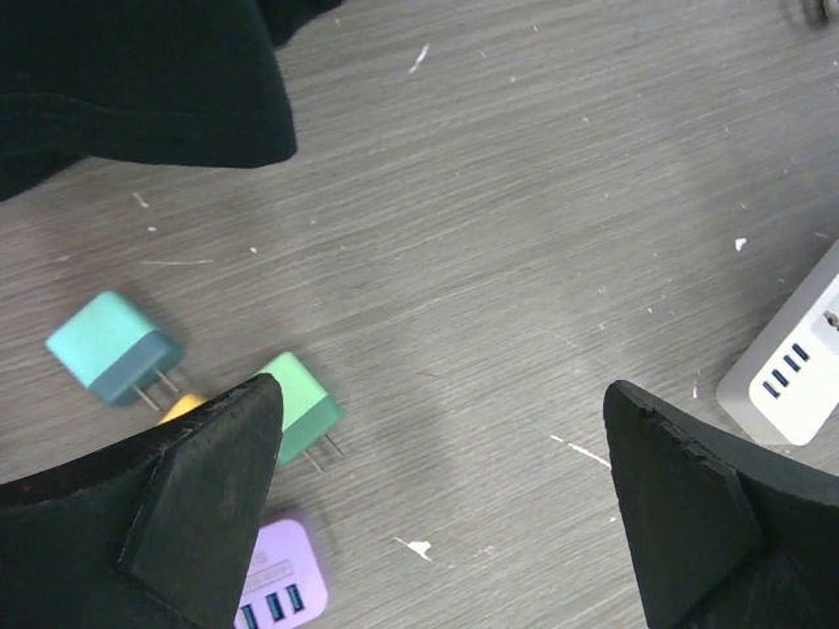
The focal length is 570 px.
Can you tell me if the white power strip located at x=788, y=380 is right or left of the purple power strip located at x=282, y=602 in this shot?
Right

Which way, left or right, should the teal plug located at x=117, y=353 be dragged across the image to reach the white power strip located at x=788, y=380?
Right

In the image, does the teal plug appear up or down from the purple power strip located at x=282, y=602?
Up

